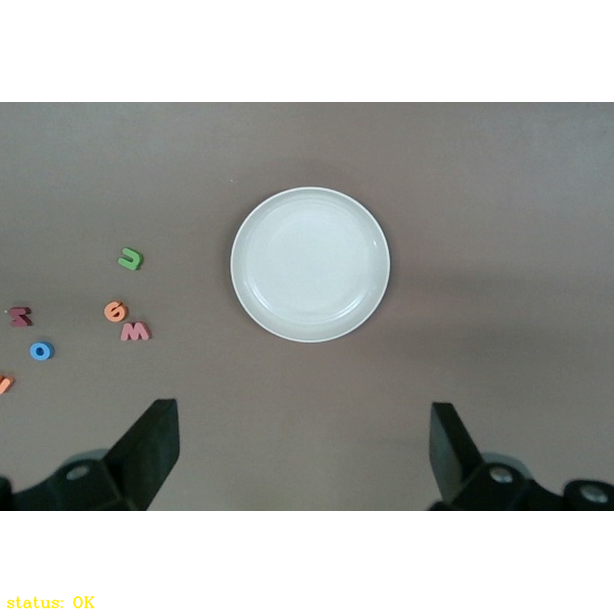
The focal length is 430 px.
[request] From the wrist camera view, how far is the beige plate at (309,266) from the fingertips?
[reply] 39.5 cm
